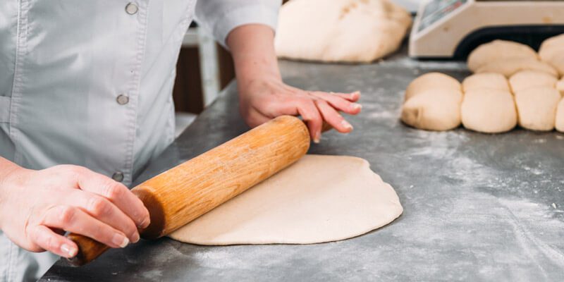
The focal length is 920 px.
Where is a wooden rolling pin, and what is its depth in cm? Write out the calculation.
Pixel: (210, 179)
Edges: (68, 259), (305, 126)
Apparent size = √((305 - 68)² + (259 - 126)²) = 272 px
True size ≈ 31.0 cm
Distance = focal length · true size / apparent size = 920 · 31.0 / 272 = 104.9 cm
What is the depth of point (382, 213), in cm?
103.4
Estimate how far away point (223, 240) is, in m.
0.989
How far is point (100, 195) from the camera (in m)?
0.914
